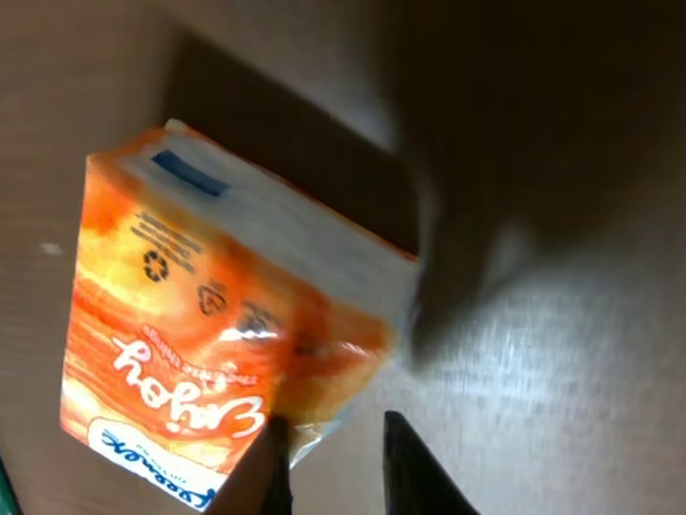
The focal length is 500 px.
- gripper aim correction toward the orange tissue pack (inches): 0.5 to the left, 1.5 up
